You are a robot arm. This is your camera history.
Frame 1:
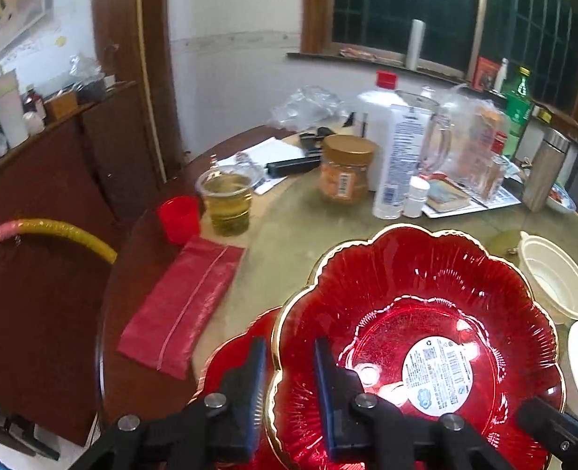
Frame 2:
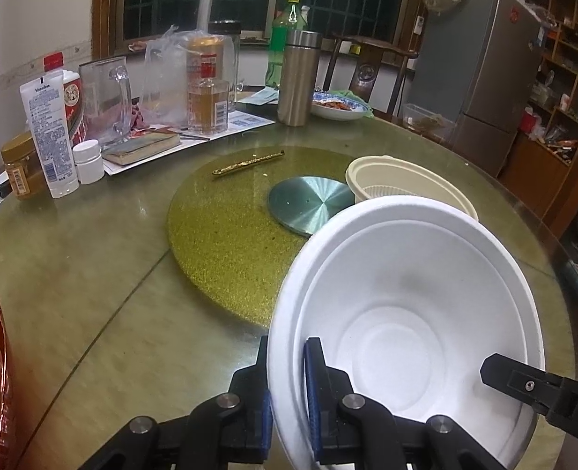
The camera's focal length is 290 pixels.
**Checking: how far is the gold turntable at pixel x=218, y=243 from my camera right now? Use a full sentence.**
Along the camera's viewing axis, the gold turntable at pixel x=218, y=243 is 254 millimetres out.

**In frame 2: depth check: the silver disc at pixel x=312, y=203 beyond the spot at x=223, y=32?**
No

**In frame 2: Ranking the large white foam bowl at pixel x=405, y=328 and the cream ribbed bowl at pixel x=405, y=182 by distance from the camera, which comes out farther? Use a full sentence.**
Measured from the camera, the farther of the large white foam bowl at pixel x=405, y=328 and the cream ribbed bowl at pixel x=405, y=182 is the cream ribbed bowl.

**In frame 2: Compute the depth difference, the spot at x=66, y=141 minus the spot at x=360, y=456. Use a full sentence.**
Along the optical axis, the spot at x=66, y=141 lies beyond the spot at x=360, y=456 by 202 millimetres.

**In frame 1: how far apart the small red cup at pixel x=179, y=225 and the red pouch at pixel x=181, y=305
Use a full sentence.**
As the crow flies, the small red cup at pixel x=179, y=225 to the red pouch at pixel x=181, y=305 is 119 millimetres.

